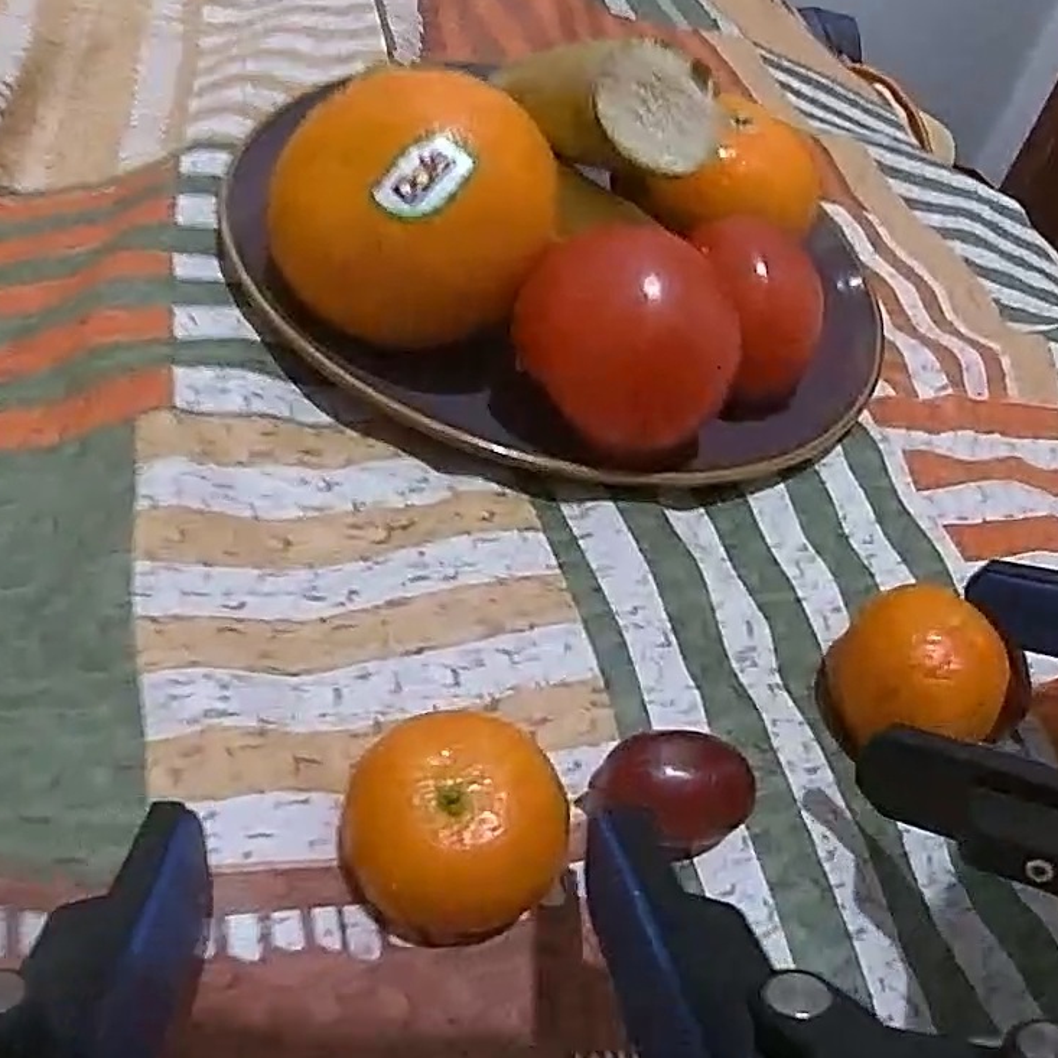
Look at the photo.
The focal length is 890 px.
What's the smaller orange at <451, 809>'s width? 1.3 in, roughly.
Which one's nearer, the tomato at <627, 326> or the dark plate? It looks like the tomato is nearer.
